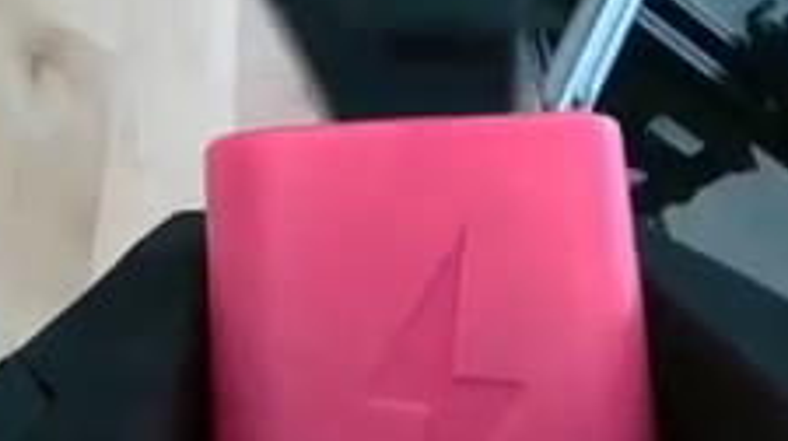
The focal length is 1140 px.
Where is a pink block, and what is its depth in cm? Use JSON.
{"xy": [436, 432], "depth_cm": 7.8}
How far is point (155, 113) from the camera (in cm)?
34.3
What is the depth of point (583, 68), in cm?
53.2
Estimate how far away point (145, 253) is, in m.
0.096
